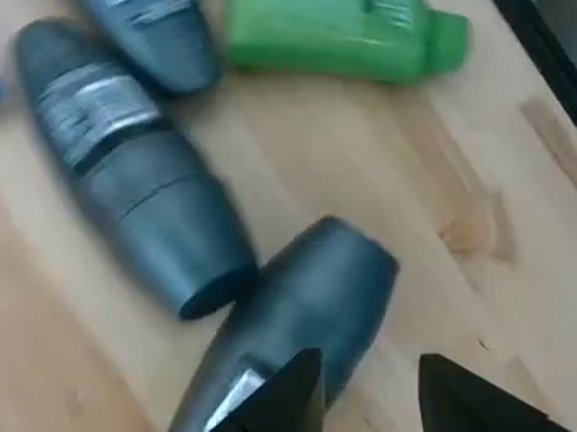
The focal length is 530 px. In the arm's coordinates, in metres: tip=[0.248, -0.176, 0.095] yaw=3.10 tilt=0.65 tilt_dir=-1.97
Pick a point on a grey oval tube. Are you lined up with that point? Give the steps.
Grey oval tube: pixel (290, 327)
Going straight down, the gripper lands at: (295, 392)
Offset right in the picture ≈ -0.009 m
Offset up in the picture ≈ 0.017 m
Picture right, in the arm's axes = (cos(yaw), sin(yaw)) = (cos(3.10), sin(3.10)) = (-0.999, 0.042)
Picture up, in the arm's axes = (-sin(yaw), cos(yaw)) = (-0.042, -0.999)
Move = offset right × picture right + offset up × picture up = -0.009 × (-0.999, 0.042) + 0.017 × (-0.042, -0.999) = (0.008, -0.017) m
Goal = tip + move = (0.248, -0.176) + (0.008, -0.017) = (0.256, -0.193) m
Distance to move = √(0.008² + (-0.017)²) = 0.019 m
Lined up (within 0.02 m)? 0.019 < 0.02, so yes
